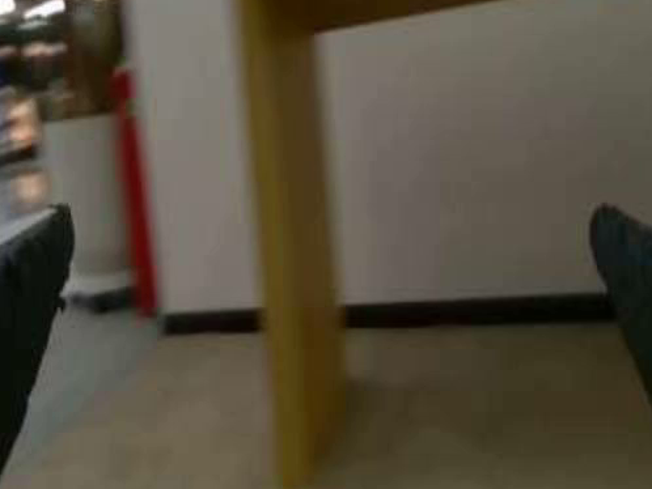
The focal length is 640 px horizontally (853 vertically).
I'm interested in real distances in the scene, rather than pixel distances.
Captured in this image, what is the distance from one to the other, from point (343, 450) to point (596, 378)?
0.478 meters

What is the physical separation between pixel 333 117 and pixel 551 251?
1.745ft

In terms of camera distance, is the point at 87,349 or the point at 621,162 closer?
the point at 621,162

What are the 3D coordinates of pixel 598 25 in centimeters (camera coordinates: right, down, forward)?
(55.3, -33.6, 132.0)

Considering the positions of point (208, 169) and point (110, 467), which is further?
point (208, 169)

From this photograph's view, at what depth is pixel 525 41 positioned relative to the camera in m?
1.357

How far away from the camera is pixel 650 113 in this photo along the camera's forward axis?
4.328 ft

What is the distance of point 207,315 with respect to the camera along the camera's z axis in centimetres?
161.4

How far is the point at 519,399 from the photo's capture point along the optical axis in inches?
44.97

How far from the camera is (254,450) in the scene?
1.097 m

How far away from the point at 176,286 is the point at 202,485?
67.1cm

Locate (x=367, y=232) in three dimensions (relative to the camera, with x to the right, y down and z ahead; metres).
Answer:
(0.093, -0.023, 1.496)

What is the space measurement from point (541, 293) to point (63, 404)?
1.063 metres

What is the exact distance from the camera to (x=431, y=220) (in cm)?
145.6

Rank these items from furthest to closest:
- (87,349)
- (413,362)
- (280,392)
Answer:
1. (87,349)
2. (413,362)
3. (280,392)

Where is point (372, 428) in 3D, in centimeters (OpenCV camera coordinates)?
(7.8, 24.0, 111.3)

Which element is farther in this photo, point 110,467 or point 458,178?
point 458,178

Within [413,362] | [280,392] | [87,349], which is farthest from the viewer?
[87,349]

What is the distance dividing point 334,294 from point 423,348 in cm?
26.4

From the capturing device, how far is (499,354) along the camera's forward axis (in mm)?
1313

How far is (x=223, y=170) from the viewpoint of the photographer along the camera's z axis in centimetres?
155.0

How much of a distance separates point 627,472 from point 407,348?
1.778 ft

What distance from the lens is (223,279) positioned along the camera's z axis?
159.2cm
